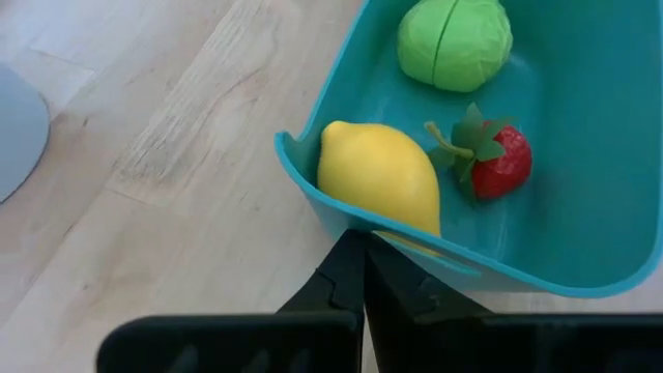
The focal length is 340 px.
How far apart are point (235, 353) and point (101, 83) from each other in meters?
0.206

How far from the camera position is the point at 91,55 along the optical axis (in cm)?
19.4

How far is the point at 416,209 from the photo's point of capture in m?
0.113

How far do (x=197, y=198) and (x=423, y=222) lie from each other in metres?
0.104

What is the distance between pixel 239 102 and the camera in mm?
181

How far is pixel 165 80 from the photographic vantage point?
7.35 inches

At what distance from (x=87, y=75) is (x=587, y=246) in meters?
0.251

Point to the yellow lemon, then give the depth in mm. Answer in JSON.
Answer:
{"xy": [378, 181], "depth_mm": 113}

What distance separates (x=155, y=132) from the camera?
0.173 metres

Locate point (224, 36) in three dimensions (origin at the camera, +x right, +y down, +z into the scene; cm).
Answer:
(-6.6, -9.2, 20.1)

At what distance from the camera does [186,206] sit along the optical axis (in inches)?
6.12

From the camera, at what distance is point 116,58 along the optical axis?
0.634 feet

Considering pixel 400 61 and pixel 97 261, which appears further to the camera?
pixel 400 61

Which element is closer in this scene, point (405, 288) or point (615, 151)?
point (405, 288)

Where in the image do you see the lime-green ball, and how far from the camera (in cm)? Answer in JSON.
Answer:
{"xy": [455, 44], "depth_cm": 15.0}

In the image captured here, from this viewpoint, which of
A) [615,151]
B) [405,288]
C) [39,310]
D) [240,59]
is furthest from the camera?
[240,59]

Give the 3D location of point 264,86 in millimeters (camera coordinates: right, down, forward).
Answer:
(-38, -57, 185)

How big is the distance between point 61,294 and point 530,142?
219 millimetres

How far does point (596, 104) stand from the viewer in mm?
132

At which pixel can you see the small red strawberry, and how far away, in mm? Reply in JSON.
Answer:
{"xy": [501, 165], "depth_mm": 136}
